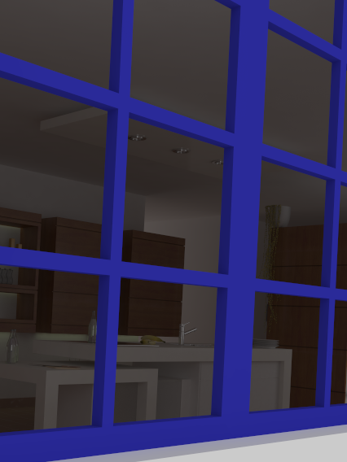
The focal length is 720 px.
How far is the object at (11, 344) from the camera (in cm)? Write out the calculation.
Endpoints: (13, 329), (11, 363)
Physical span ≈ 23.2 cm
Span in pixels = √((13 - 11)² + (363 - 329)²) = 34 px
Depth = focal length × physical span / span in pixels = 720 × 23.2 / 34 = 491.3 cm
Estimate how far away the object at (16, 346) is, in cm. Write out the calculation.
Endpoints: (16, 330), (16, 362)
Physical span ≈ 22.4 cm
Span in pixels = 362 - 330 = 32 px
Depth = focal length × physical span / span in pixels = 720 × 22.4 / 32 = 504.0 cm
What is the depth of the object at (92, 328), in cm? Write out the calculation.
Endpoints: (93, 310), (91, 342)
Physical span ≈ 23.1 cm
Span in pixels = √((93 - 91)² + (342 - 310)²) = 32 px
Depth = focal length × physical span / span in pixels = 720 × 23.1 / 32 = 519.8 cm
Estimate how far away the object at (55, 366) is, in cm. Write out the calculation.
Endpoints: (35, 364), (80, 367)
Physical span ≈ 29.6 cm
Span in pixels = √((80 - 35)² + (367 - 364)²) = 45 px
Depth = focal length × physical span / span in pixels = 720 × 29.6 / 45 = 473.6 cm
